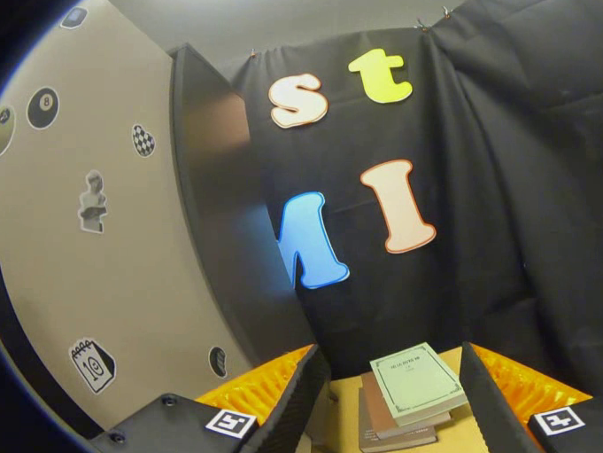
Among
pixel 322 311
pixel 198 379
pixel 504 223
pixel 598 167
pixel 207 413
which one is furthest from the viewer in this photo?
pixel 322 311

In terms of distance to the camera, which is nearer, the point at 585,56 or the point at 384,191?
the point at 585,56

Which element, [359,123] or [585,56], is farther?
[359,123]

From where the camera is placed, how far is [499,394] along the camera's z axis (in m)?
0.07

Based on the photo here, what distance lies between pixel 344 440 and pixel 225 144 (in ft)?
2.43

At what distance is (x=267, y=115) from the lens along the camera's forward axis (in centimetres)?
88.1

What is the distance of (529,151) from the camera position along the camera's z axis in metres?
0.52

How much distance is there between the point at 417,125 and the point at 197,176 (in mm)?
720

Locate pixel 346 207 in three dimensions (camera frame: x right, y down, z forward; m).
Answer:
(0.133, -0.063, 0.833)

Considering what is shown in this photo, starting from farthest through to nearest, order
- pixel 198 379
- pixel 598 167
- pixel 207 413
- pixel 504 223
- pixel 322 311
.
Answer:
pixel 322 311, pixel 504 223, pixel 598 167, pixel 198 379, pixel 207 413

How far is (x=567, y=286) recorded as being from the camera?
445mm

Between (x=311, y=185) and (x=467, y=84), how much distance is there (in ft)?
2.08

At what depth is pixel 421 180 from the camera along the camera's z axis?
2.606 feet

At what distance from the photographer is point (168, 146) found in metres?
0.35

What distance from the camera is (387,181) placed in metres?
0.81

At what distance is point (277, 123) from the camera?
879mm

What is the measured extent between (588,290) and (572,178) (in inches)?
12.35

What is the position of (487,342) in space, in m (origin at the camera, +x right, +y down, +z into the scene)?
(0.571, 0.438, 0.696)

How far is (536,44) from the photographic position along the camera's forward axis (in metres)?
0.39

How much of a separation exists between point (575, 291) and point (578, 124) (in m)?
0.46

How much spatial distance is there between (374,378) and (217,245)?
1.726 feet

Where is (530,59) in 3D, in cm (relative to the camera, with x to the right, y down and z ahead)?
(53.0, -51.1, 42.5)

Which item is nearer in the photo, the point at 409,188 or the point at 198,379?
the point at 198,379
